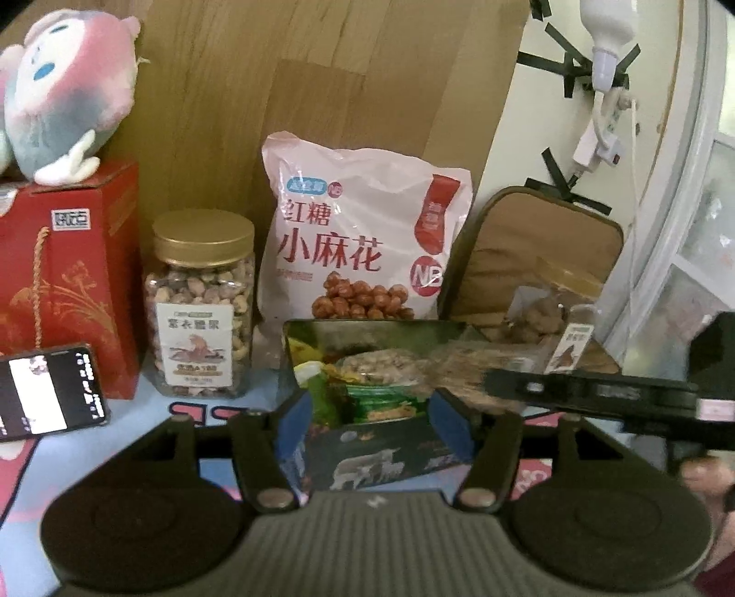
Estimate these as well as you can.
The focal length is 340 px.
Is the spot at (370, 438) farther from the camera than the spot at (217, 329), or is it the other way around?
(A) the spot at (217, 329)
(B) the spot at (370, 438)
A
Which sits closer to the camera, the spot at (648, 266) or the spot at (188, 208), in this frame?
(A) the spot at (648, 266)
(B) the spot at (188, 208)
B
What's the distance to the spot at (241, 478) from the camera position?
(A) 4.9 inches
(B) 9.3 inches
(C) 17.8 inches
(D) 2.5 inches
D
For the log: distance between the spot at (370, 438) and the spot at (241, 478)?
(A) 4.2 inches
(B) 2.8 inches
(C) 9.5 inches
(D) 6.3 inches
D
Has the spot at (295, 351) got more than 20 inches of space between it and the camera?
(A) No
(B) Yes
A
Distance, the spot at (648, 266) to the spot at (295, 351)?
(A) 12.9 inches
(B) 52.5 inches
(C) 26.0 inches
C
